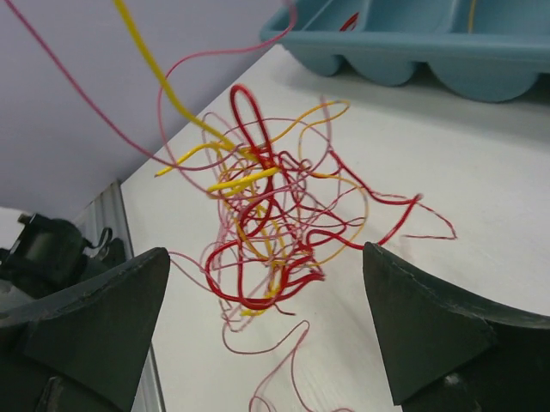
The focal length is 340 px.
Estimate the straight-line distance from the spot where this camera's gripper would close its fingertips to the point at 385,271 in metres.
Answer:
0.05

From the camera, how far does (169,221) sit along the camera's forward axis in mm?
519

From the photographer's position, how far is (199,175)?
1.788ft

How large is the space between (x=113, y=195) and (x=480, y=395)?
70.2cm

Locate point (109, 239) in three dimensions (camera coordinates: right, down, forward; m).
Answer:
(-0.274, 0.050, 0.553)

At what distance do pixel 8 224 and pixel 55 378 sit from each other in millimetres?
400

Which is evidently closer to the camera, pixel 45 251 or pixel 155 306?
pixel 155 306

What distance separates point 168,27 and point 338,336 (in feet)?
1.93

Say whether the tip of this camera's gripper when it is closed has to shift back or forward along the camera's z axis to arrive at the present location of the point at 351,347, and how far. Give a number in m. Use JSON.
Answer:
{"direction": "forward", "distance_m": 0.126}

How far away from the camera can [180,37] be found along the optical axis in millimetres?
616

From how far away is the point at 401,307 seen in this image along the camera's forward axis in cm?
10.3

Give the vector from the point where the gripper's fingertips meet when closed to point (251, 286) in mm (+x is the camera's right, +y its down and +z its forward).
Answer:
(-22, 65, 218)

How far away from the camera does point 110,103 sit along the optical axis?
0.63 meters

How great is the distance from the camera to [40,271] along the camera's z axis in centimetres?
38.6

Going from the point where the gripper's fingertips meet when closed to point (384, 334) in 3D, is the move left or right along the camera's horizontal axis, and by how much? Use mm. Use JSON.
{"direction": "right", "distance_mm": 43}

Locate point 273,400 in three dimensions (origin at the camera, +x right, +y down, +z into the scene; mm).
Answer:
(-2, 161, 283)

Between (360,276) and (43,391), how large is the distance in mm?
268

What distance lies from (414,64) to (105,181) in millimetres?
616

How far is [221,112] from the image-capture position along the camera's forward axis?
63.2cm

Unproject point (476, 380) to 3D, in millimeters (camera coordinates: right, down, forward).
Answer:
(38, 33, 65)

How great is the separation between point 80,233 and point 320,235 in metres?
0.31

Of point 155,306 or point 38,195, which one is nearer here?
point 155,306

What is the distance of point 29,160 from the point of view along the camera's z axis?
0.62m

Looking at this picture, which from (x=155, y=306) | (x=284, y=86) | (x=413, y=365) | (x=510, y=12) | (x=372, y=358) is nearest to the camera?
(x=413, y=365)

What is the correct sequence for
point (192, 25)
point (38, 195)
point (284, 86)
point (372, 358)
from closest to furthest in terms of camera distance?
point (372, 358)
point (284, 86)
point (192, 25)
point (38, 195)

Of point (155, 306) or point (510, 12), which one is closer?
point (155, 306)

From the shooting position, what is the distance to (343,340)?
28.2 cm
